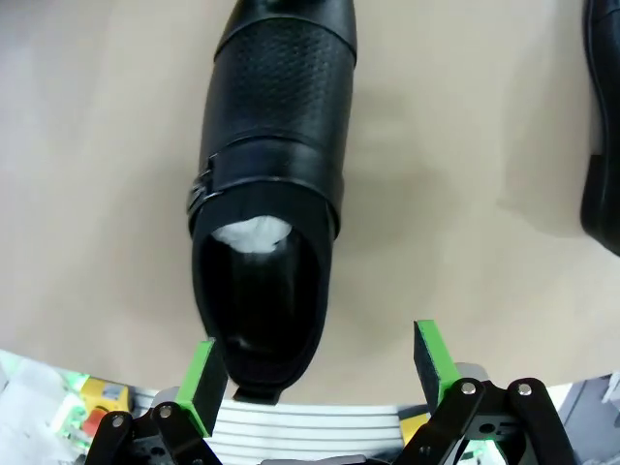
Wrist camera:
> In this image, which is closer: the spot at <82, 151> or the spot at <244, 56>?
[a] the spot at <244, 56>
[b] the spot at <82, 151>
a
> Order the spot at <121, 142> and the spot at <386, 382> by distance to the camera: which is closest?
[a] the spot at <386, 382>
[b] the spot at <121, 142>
b
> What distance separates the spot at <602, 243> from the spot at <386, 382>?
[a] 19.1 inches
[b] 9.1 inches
b
